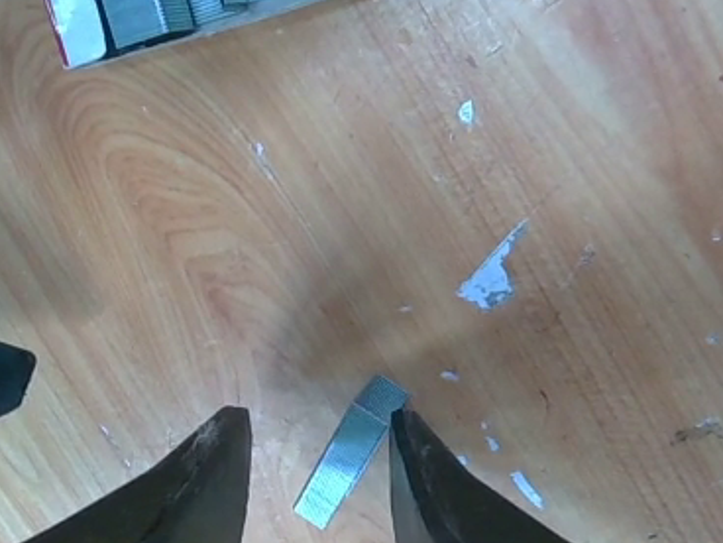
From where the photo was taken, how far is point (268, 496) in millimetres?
171

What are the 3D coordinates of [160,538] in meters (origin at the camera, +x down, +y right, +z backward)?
(0.029, -0.022, -0.082)

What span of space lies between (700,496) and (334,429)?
7.0 centimetres

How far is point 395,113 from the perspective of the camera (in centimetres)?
13.1

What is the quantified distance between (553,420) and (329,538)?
0.202ft

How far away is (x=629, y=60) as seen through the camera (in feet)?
0.373

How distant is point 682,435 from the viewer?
0.419 ft

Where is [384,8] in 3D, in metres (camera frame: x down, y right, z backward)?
(-0.042, 0.004, -0.126)

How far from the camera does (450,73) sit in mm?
125

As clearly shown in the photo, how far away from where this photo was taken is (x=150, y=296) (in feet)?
0.545

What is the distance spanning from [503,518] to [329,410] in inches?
2.76

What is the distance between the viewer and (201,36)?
0.448 ft

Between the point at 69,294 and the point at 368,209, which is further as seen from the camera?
the point at 69,294

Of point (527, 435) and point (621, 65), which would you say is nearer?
point (621, 65)

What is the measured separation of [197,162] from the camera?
0.150 meters

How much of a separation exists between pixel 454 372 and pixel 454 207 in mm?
31

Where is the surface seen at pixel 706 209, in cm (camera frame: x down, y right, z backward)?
(-0.9, 5.2, -11.6)

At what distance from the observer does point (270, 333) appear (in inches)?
6.14

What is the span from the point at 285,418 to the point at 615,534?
2.74 inches

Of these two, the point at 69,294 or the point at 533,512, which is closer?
the point at 533,512

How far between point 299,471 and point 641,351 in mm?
77

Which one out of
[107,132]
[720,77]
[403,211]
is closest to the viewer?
[720,77]

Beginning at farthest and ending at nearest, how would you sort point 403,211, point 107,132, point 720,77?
point 107,132 → point 403,211 → point 720,77
